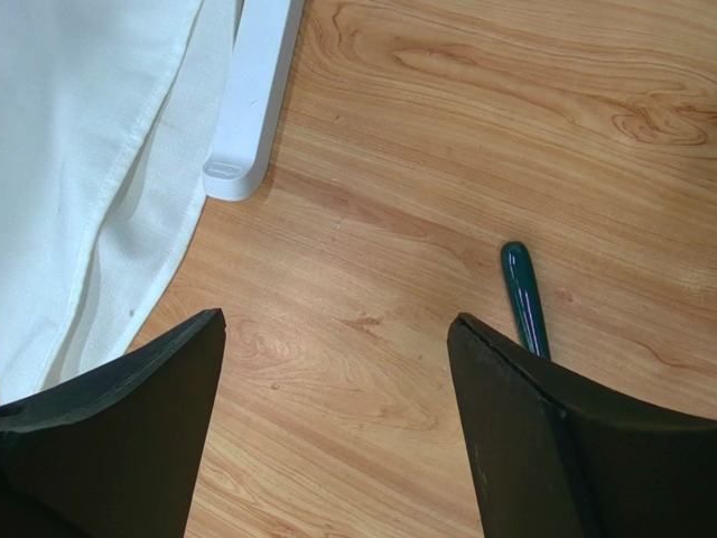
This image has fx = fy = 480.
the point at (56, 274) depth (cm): 32.0
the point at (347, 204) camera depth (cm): 28.7
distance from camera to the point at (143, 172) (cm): 30.8
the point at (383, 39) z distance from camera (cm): 28.2
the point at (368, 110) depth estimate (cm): 28.4
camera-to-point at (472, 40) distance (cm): 27.3
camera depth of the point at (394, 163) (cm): 28.2
